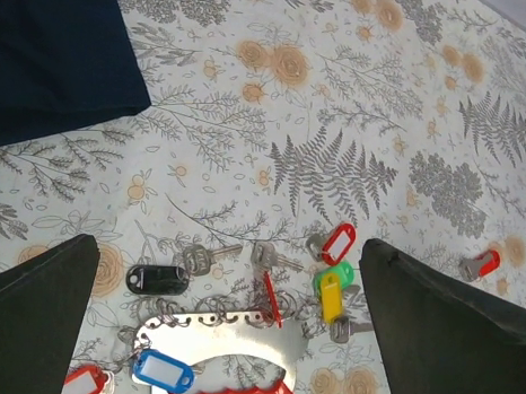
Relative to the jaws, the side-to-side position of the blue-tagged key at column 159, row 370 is 5.0 centimeters left.
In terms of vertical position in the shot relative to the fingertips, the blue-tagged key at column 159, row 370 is further down.
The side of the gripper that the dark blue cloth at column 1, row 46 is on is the left.
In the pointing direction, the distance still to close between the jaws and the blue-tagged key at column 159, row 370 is 2.2 centimeters.
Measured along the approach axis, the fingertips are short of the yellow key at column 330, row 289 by 10.3 centimeters.
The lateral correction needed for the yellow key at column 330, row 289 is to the right.
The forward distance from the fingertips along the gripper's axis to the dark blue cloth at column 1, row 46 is 18.0 centimeters.
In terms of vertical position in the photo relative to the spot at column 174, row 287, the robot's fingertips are further up.
